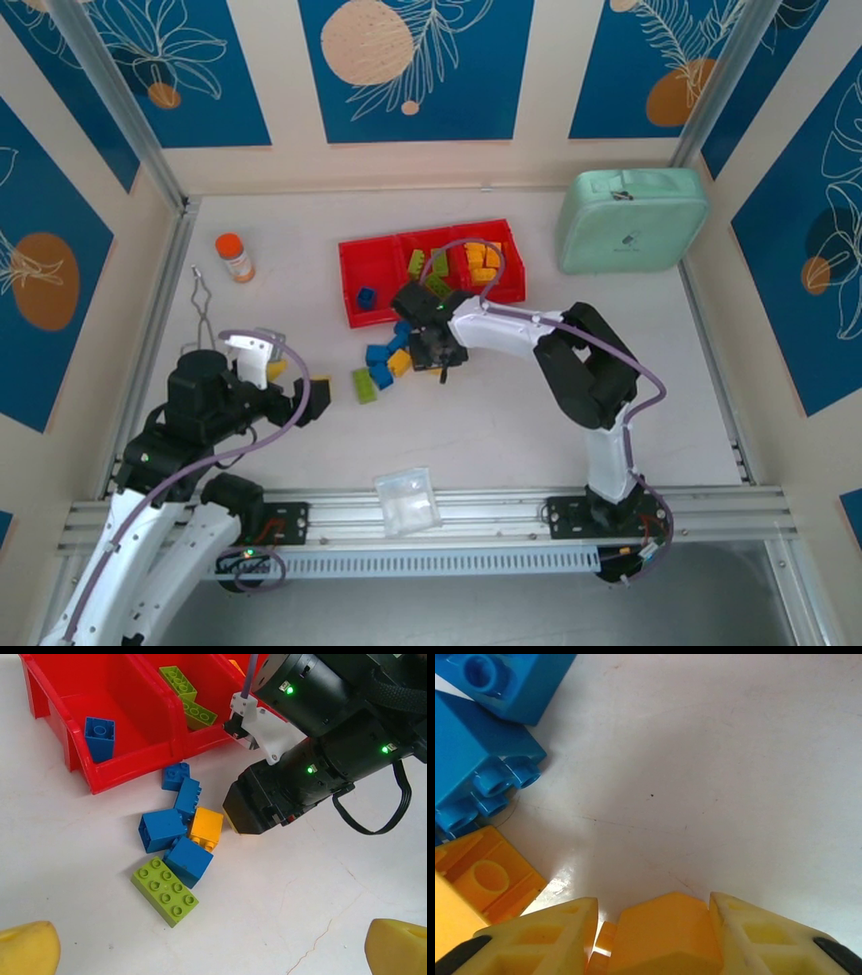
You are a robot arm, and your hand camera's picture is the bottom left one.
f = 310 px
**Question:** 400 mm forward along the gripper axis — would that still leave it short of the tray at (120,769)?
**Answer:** No.

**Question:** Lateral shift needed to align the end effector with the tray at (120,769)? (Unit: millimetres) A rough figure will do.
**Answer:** Left: 94 mm.

